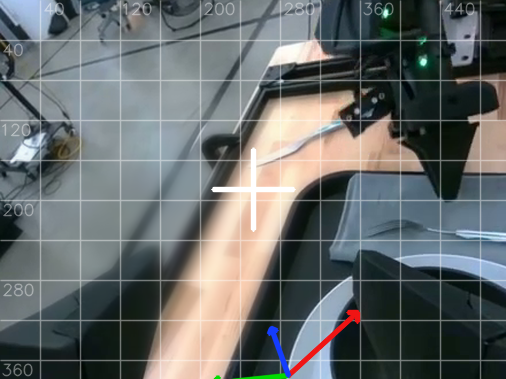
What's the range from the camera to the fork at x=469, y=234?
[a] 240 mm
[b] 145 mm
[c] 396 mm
[c]
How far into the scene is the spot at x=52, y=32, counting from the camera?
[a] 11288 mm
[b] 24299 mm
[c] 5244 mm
[c]
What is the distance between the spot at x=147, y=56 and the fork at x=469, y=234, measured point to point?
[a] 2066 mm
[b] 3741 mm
[b]
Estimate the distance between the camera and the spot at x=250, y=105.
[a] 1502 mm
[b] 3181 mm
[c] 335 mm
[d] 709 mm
[d]
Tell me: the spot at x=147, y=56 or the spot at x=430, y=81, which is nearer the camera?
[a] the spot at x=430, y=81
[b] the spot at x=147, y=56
[a]
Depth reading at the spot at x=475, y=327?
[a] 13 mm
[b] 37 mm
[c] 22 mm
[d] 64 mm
[d]
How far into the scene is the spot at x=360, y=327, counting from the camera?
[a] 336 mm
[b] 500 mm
[a]
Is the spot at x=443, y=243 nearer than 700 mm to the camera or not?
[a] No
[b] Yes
[b]
